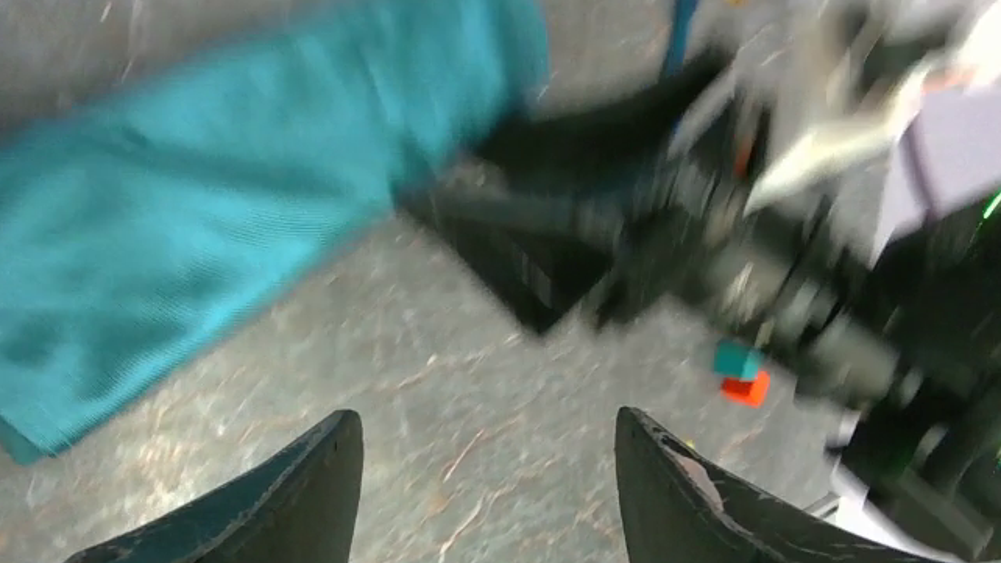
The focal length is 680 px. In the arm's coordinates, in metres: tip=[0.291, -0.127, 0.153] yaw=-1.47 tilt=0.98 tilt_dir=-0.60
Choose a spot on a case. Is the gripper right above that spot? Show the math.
Case: pixel (181, 225)
Spot straight below the gripper: (225, 335)
Gap right in the picture ≈ -0.016 m
Gap up in the picture ≈ 0.041 m
Picture right, in the arm's axes = (cos(yaw), sin(yaw)) = (cos(-1.47), sin(-1.47)) = (0.101, -0.995)
Picture up, in the arm's axes = (-sin(yaw), cos(yaw)) = (0.995, 0.101)
Move = gap right × picture right + gap up × picture up = -0.016 × (0.101, -0.995) + 0.041 × (0.995, 0.101) = (0.039, 0.020) m
Goal = tip + move = (0.291, -0.127) + (0.039, 0.020) = (0.330, -0.107) m
Distance to move = √(0.039² + 0.020²) = 0.044 m
Lined up (within 0.02 m)? 0.044 ≥ 0.02, so no
